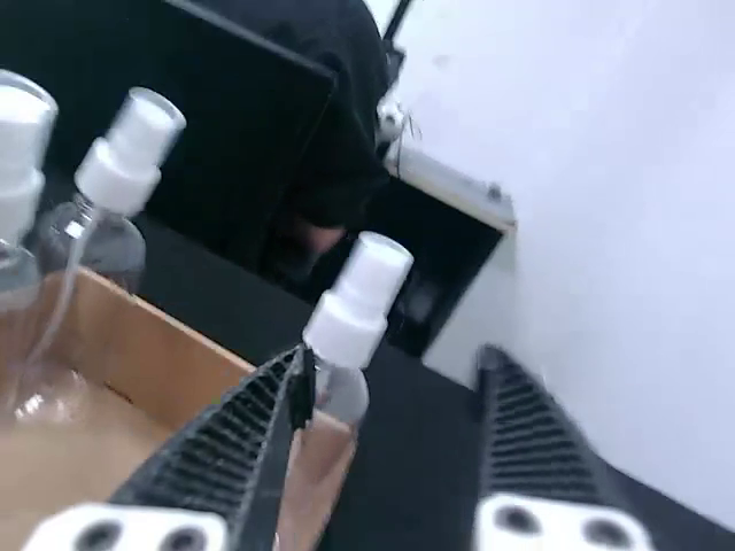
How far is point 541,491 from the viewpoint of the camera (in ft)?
0.267

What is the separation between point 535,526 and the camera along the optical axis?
0.074 m

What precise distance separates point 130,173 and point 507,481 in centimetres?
15.5

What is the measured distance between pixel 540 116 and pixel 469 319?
0.690 metres

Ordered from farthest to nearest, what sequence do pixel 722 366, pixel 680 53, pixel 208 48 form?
pixel 680 53, pixel 722 366, pixel 208 48

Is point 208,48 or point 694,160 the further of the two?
point 694,160

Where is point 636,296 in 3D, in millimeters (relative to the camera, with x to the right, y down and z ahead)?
(601, 58, 1140)

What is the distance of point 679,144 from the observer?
1143mm

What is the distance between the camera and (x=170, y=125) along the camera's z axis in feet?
0.576

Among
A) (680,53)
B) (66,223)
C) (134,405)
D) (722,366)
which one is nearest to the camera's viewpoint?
(66,223)

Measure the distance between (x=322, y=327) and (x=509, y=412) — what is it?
69 mm

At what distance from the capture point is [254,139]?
0.511m

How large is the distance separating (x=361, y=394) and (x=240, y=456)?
0.085 metres

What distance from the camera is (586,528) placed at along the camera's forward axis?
0.242ft

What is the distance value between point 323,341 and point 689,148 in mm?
1228

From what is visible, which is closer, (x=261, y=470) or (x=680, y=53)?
(x=261, y=470)

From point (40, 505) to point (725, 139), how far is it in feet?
4.104

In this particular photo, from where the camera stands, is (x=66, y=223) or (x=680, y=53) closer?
(x=66, y=223)

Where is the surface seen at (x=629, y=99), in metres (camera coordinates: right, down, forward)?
(0.649, -0.411, 1.262)

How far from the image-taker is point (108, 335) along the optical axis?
215 mm

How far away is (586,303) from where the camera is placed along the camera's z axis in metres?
1.286

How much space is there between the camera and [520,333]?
1.529 m

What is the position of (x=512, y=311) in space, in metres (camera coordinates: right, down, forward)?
(0.457, 0.125, 1.566)
